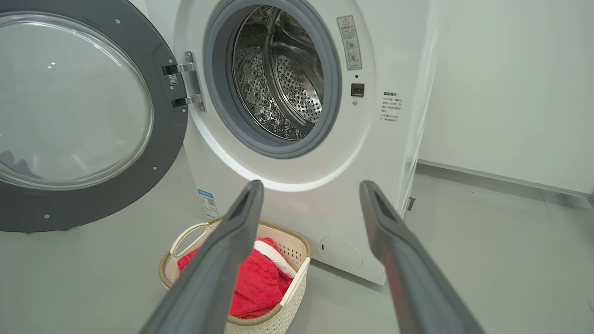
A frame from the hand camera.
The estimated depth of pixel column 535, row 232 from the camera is 71.2 cm.
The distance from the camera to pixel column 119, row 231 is 80.1 cm.
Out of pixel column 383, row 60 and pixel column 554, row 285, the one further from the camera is pixel column 554, row 285.
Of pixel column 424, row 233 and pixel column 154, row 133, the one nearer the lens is pixel column 154, row 133.
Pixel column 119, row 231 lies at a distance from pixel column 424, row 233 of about 98.1 cm.
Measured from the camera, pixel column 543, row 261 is 61.5 cm away.
